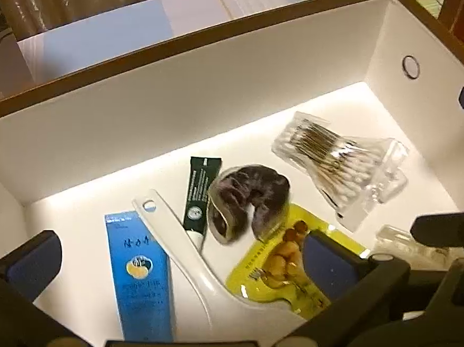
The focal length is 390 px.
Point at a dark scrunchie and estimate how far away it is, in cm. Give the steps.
Location: (251, 195)
Opposite edges: (207, 204), (288, 204)
Size in pixels = 288 - 207 = 81 px
Real size ≈ 5.6 cm
Depth = focal length · real size / size in pixels = 390 · 5.6 / 81 = 27.0 cm
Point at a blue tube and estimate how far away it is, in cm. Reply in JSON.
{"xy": [140, 279], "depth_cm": 25.4}
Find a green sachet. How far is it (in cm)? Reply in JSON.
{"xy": [199, 195], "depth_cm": 29.1}
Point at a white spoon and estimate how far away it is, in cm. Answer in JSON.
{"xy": [185, 258], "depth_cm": 25.9}
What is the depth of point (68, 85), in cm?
23.2
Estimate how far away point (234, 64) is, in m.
0.270
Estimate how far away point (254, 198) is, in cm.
26.7
